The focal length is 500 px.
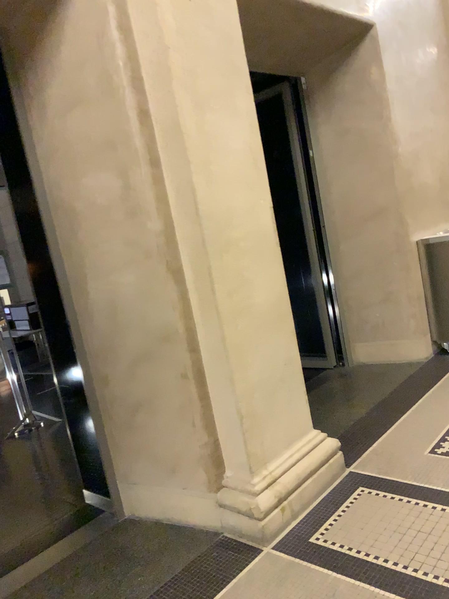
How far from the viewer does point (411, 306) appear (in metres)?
4.20

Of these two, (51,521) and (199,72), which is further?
(51,521)

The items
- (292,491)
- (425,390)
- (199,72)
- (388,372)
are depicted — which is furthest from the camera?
(388,372)

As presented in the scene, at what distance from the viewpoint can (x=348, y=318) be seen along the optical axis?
445cm

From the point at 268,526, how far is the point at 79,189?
1781 mm

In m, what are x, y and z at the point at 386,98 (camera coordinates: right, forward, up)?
(1.30, 4.00, 1.56)

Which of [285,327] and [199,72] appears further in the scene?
[285,327]

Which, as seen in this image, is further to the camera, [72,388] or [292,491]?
[72,388]

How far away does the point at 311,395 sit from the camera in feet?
13.2

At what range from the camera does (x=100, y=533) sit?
8.46 feet

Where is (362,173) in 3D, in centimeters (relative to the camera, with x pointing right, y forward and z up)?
(115, 412, 99)

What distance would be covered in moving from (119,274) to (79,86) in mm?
861

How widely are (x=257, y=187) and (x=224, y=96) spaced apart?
0.46 metres

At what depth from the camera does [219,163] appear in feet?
7.54

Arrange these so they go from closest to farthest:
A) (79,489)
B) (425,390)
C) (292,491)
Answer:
(292,491)
(79,489)
(425,390)

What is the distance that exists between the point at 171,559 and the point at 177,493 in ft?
1.01

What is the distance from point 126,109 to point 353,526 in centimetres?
209

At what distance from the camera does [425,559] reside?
1944 millimetres

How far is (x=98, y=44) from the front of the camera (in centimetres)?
216

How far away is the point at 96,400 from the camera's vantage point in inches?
103

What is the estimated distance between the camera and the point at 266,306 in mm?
2461

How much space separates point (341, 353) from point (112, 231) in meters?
2.87

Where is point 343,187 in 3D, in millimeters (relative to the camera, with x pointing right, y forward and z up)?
(1018, 4215, 894)
